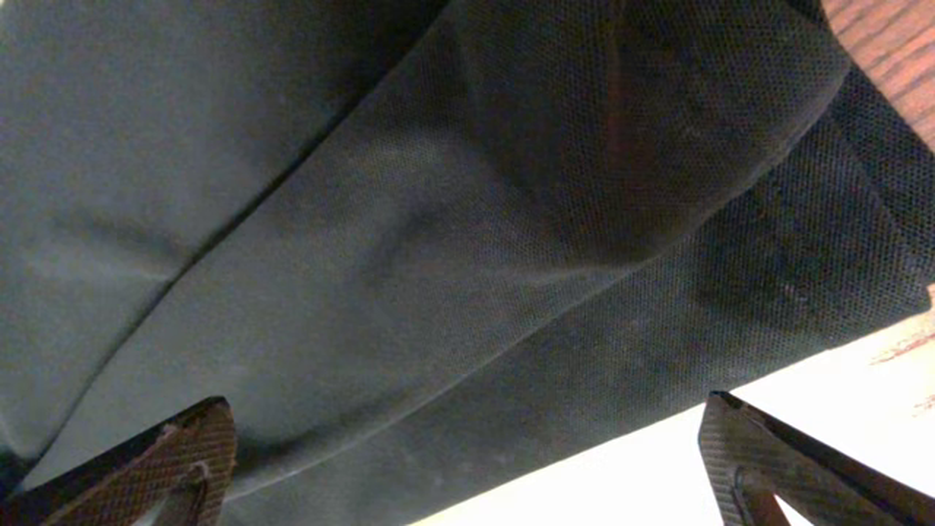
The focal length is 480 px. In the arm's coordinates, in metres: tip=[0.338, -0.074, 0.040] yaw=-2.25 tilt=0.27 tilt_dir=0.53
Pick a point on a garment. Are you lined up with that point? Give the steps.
Garment: at (453, 227)
Where the gripper would land: (508, 321)
Error right in the picture ≈ -0.017 m
Error up in the picture ≈ 0.029 m
Picture right, in the arm's axes = (cos(yaw), sin(yaw)) = (cos(-2.25), sin(-2.25)) = (-0.628, -0.778)
Picture up, in the arm's axes = (-sin(yaw), cos(yaw)) = (0.778, -0.628)
Move = error right × picture right + error up × picture up = -0.017 × (-0.628, -0.778) + 0.029 × (0.778, -0.628) = (0.033, -0.005) m
Target = tip + move = (0.338, -0.074) + (0.033, -0.005) = (0.371, -0.079) m
Distance to move = √(0.033² + (-0.005)²) = 0.033 m
Lined up (within 0.02 m)? 0.033 ≥ 0.02, so no
